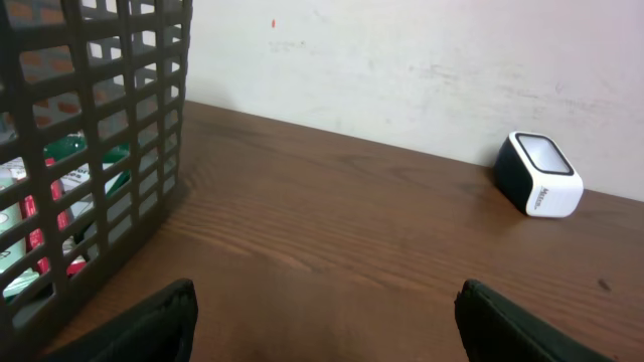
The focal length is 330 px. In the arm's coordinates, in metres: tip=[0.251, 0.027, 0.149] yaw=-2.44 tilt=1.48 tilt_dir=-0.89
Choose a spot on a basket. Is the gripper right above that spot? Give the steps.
Basket: at (65, 86)
Where the gripper would land: below the picture
Offset right in the picture ≈ -0.137 m
Offset up in the picture ≈ 0.105 m
Picture right, in the arm's axes = (cos(yaw), sin(yaw)) = (cos(-2.44), sin(-2.44)) = (-0.764, -0.645)
Picture up, in the arm's axes = (-sin(yaw), cos(yaw)) = (0.645, -0.764)
Move = offset right × picture right + offset up × picture up = -0.137 × (-0.764, -0.645) + 0.105 × (0.645, -0.764) = (0.172, 0.008) m
Goal = tip + move = (0.251, 0.027) + (0.172, 0.008) = (0.423, 0.035) m
Distance to move = √(0.172² + 0.008²) = 0.172 m
Lined up (within 0.02 m)? 0.172 ≥ 0.02, so no
